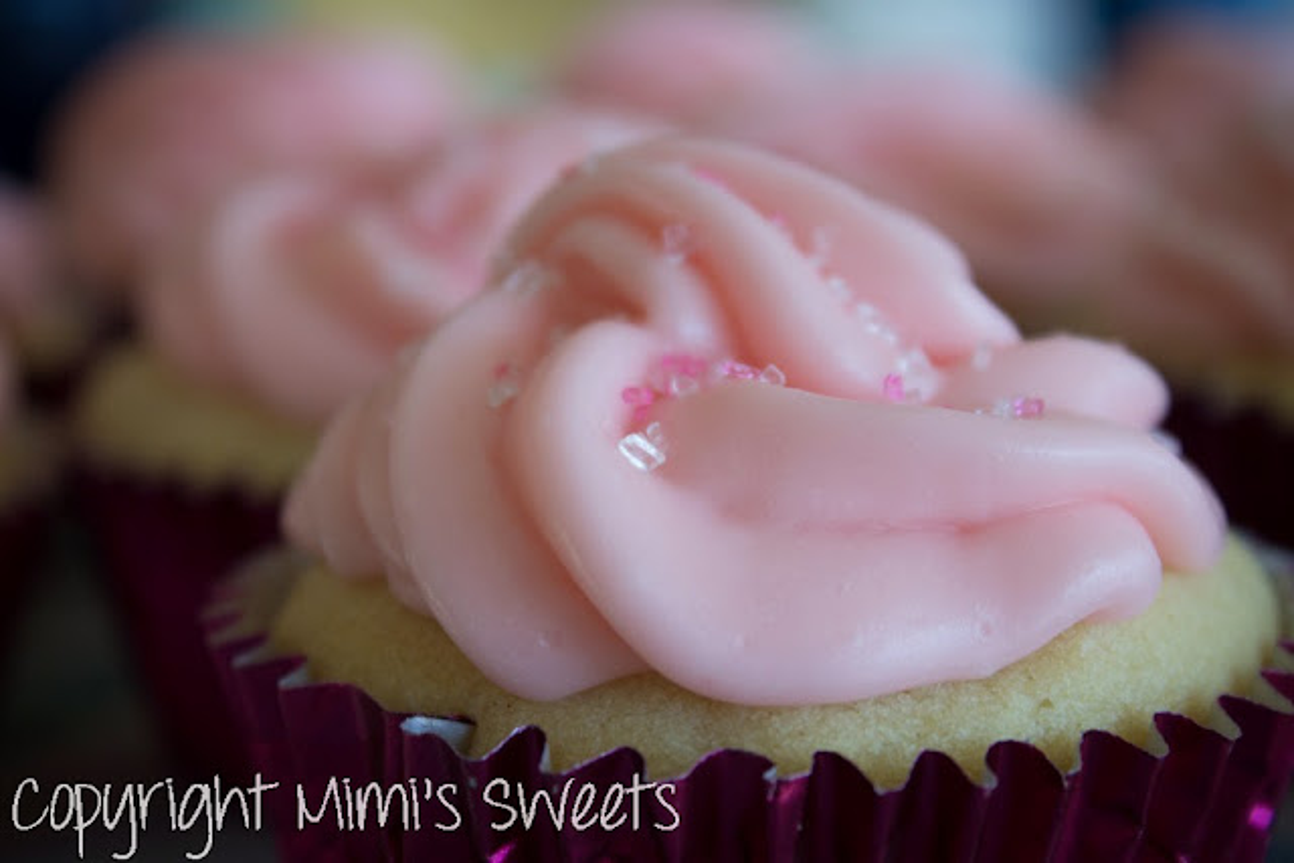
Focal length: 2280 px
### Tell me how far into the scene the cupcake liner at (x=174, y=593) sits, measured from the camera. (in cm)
21.2 centimeters

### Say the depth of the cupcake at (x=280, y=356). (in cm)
20.1 centimeters

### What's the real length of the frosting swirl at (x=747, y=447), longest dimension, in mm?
58 millimeters

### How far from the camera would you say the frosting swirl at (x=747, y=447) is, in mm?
147 millimeters

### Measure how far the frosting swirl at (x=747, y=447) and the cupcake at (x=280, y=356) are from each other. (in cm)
6.6 centimeters

